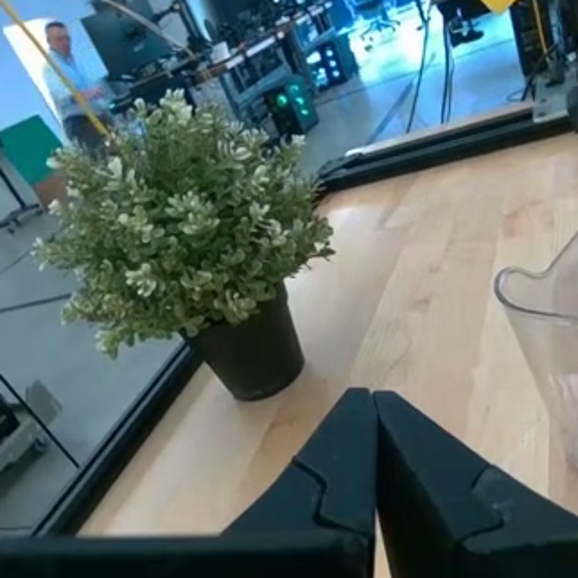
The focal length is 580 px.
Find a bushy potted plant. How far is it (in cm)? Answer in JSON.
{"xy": [189, 223], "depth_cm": 32.9}
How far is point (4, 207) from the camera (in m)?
5.139
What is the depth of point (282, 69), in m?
4.755
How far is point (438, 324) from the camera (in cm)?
44.4
